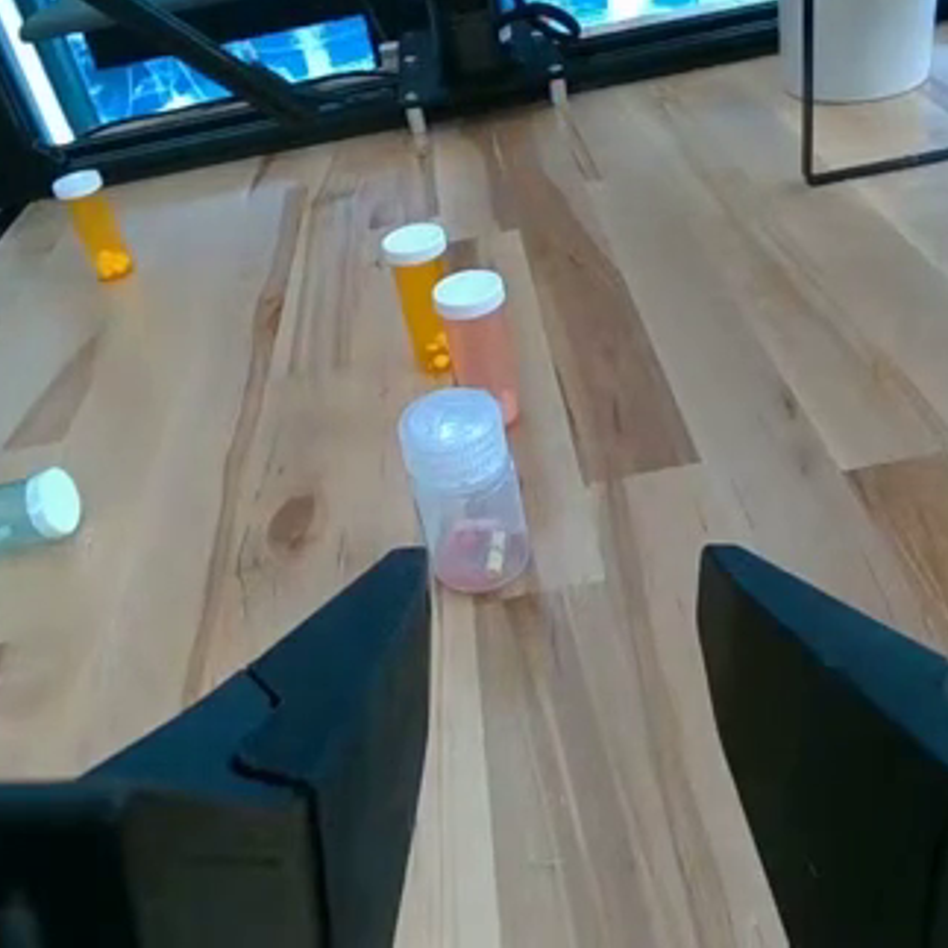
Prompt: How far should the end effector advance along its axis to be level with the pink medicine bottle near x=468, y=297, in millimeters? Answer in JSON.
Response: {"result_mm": 244}

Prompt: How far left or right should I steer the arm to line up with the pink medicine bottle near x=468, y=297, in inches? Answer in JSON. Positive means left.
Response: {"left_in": 0.8}

